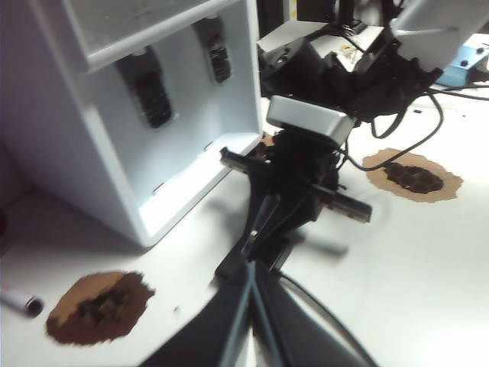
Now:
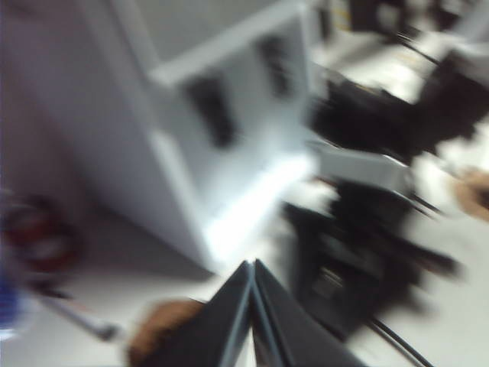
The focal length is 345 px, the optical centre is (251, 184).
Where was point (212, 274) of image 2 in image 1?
[146, 249]
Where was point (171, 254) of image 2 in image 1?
[105, 231]
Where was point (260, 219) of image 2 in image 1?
[192, 193]
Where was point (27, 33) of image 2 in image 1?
out of view
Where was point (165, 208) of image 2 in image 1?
[93, 184]
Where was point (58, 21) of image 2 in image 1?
out of view
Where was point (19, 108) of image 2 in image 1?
out of view
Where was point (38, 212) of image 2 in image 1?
out of view
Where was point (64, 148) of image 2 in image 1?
out of view
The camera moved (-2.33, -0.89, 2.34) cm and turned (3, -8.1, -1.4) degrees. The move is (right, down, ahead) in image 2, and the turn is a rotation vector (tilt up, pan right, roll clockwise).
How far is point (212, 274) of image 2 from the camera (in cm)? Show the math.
In image 1: (146, 249)
Lens distortion: small
Corrected for the turn = (146, 249) rotated by (-3, 8.1, 1.4) degrees = (195, 264)
Disparity in x = 195 − 212 = -17 px
Pixels from centre = 195 − 251 = -56 px
Depth = (focal length × move right − pixels from centre × move ahead) ÷ disparity = (345 × (-2.33) − (-56) × 2.34) ÷ (-17) = (-803.85 − (-131.04)) ÷ (-17) = -672.81 ÷ (-17) = 39.6 cm
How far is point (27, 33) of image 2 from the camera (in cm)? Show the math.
In image 1: out of view, so can't triangulate
Depth by eye ≈ 29.9 cm
